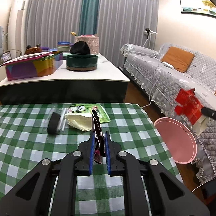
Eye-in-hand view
From this vantage point, how far off is the dark green round dish located at (82, 62)? (in cm) -> 36.2
What depth does the camera see the table located at (17, 149) at? (in cm) -> 17.2
Depth to the white-topped counter located at (108, 73), please. (in cm) -> 40.1
Estimate how far from the lens the point at (93, 179) is. (in cm) -> 17.2
Which is closer: the point at (131, 66), the multicoloured tin box located at (33, 68)? -> multicoloured tin box located at (33, 68)
What is the distance between the camera and the crumpled cream paper tissue located at (80, 122)? (in cm) -> 26.7
